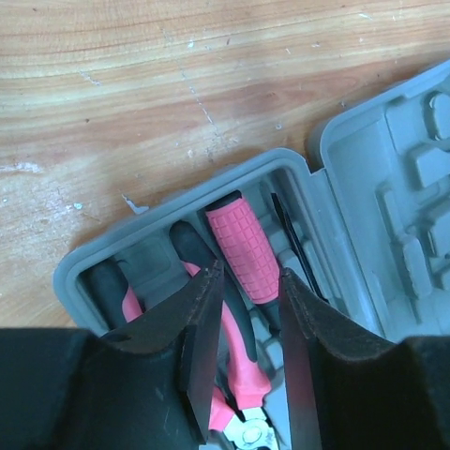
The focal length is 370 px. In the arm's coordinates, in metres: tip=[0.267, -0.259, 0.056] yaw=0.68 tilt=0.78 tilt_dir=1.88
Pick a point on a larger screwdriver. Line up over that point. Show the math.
Larger screwdriver: at (240, 248)
Spot straight below the gripper: (234, 261)
Error right in the image ≈ 0.002 m
Error up in the image ≈ 0.006 m
Image right, in the arm's axes = (cos(yaw), sin(yaw)) = (cos(0.68), sin(0.68)) = (0.778, 0.629)
Image up, in the arm's axes = (-sin(yaw), cos(yaw)) = (-0.629, 0.778)
Move = error right × image right + error up × image up = 0.002 × (0.778, 0.629) + 0.006 × (-0.629, 0.778) = (-0.002, 0.006) m
New position = tip + move = (0.267, -0.259) + (-0.002, 0.006) = (0.265, -0.253) m
Distance to move = √((-0.002)² + 0.006²) = 0.006 m
Lined up already (within 0.02 m)? 0.006 < 0.02, so yes
